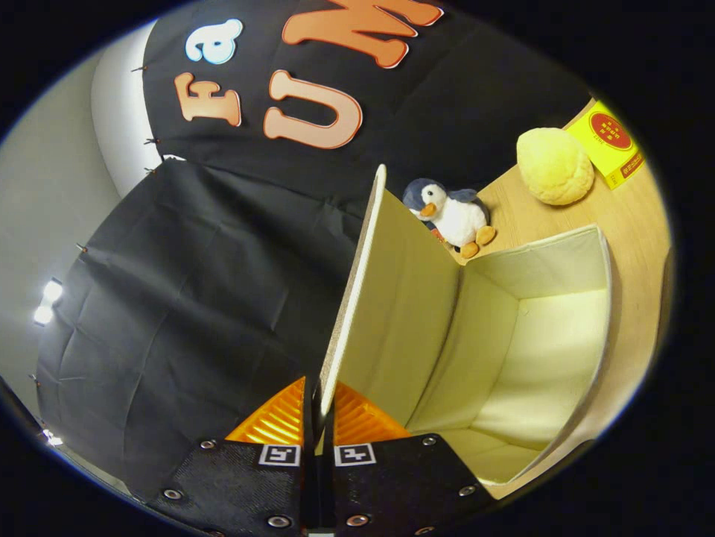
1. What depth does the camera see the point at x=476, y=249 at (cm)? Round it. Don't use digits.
Fifty-three centimetres
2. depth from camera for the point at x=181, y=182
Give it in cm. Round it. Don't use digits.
Eighty-seven centimetres
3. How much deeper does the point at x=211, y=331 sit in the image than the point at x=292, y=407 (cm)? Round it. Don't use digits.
Fifty-four centimetres
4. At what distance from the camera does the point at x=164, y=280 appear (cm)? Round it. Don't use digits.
Sixty-five centimetres
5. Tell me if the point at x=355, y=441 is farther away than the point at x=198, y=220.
No
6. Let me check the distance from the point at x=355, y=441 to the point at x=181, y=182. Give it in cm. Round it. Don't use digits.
One hundred twenty-seven centimetres
